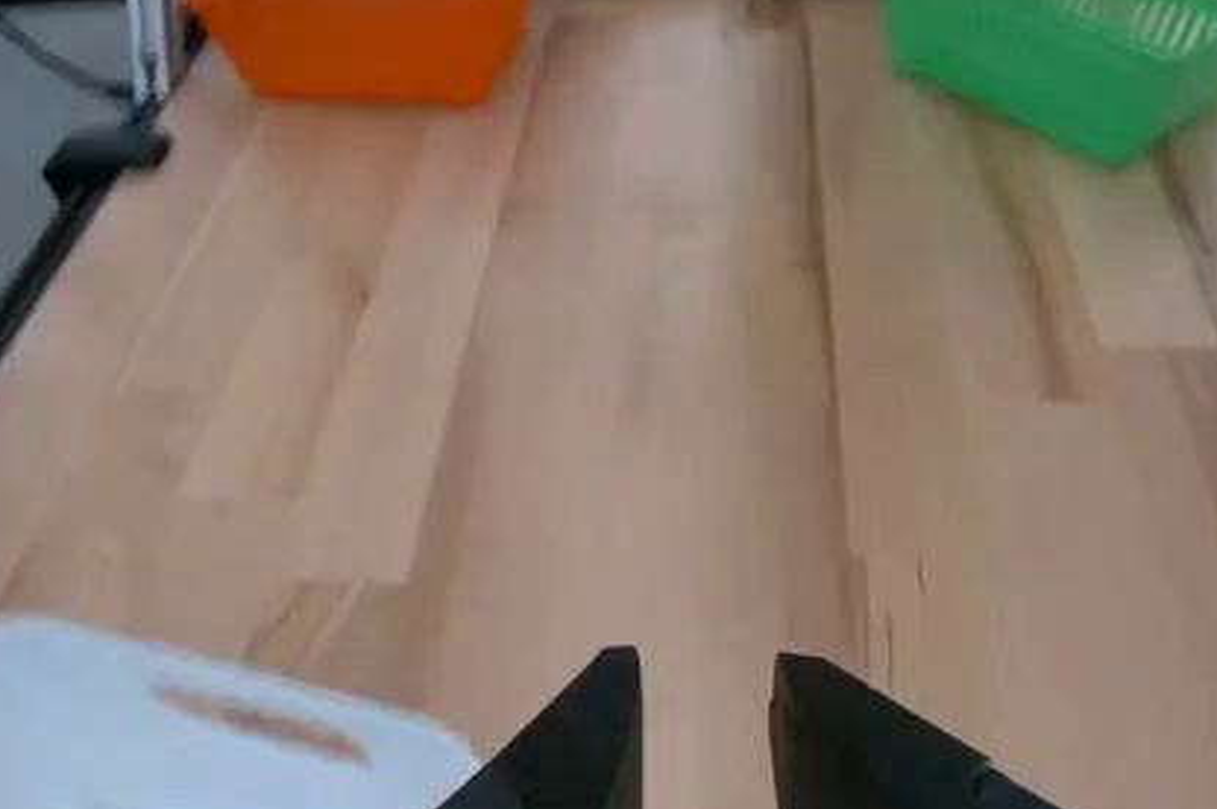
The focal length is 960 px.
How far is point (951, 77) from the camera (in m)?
0.434
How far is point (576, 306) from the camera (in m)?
0.374
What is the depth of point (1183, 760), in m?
0.249
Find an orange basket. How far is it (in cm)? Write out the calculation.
Position in the image: (324, 42)
Endpoints: (221, 45), (514, 45)
Apparent size = 514 - 221 = 293 px
Physical size: about 14.2 cm
Distance = focal length * physical size / apparent size = 960 * 14.2 / 293 = 46.5 cm
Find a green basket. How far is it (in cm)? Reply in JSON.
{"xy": [1098, 63], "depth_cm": 37.6}
